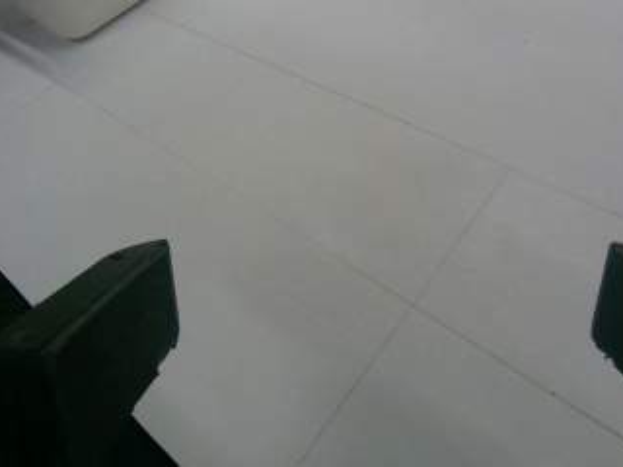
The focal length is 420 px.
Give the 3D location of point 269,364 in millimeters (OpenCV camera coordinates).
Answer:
(-18, 57, 186)

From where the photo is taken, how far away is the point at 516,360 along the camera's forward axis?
0.545 ft

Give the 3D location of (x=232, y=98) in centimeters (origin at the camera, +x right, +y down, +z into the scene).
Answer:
(-5.1, -8.9, 28.2)

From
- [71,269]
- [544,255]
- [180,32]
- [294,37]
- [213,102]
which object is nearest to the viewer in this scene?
[544,255]

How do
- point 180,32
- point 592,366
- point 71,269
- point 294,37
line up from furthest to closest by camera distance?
point 180,32 → point 294,37 → point 71,269 → point 592,366

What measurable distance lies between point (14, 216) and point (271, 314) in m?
0.17

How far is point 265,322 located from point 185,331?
3.8 cm

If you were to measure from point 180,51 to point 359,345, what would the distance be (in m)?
0.26

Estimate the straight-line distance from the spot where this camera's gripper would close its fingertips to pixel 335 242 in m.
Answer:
0.10

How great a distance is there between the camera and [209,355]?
194 mm

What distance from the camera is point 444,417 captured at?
0.16 meters

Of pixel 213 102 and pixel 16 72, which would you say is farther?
pixel 16 72

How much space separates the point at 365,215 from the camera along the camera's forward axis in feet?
0.71

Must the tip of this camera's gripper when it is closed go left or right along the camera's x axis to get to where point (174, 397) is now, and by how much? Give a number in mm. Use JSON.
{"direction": "left", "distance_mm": 76}

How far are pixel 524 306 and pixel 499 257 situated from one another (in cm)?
2.5

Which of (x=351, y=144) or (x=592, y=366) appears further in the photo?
(x=351, y=144)

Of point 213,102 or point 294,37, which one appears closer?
point 213,102

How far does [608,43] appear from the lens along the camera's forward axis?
245 millimetres

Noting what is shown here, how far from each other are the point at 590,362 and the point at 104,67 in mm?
357

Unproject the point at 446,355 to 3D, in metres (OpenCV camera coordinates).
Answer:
(0.057, 0.051, 0.173)

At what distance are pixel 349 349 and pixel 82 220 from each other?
17.1 cm

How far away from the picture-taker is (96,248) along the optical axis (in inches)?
9.36

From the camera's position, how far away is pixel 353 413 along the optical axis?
169mm

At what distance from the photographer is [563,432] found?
15.0 centimetres

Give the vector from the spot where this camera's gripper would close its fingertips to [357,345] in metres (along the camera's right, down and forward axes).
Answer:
(0.003, 0.042, 0.072)

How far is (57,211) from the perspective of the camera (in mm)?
257

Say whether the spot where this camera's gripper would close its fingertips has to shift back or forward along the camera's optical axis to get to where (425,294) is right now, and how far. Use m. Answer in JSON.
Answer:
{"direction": "forward", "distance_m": 0.077}
